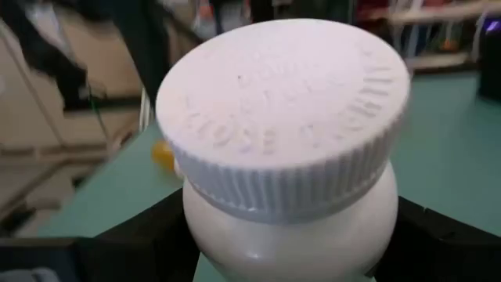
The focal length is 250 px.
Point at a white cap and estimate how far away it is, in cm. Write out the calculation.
Location: (282, 99)
Edges: (158, 120), (400, 120)
Size in the image = 400 − 158 = 242 px
Actual size ≈ 5.0 cm
Depth = focal length × actual size / size in the image = 250 × 5.0 / 242 = 5.2 cm
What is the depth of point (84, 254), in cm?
3.8
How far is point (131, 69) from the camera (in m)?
2.34
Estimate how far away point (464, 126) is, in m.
0.36
